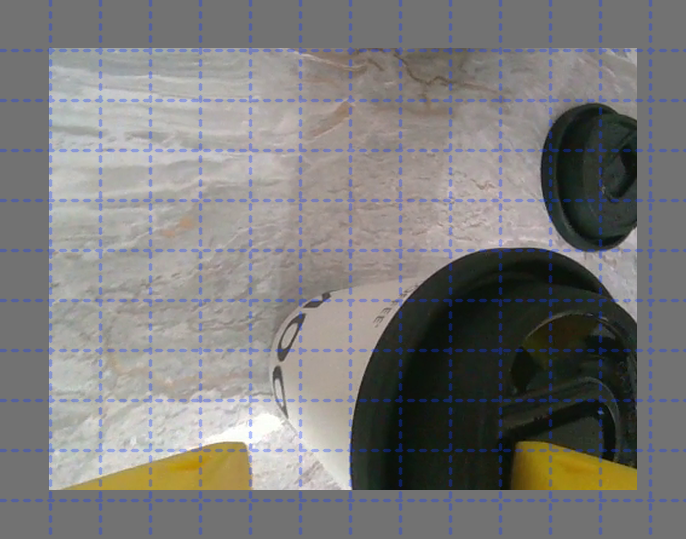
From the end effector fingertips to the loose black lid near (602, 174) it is 10 inches.
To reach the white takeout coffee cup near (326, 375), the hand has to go left.
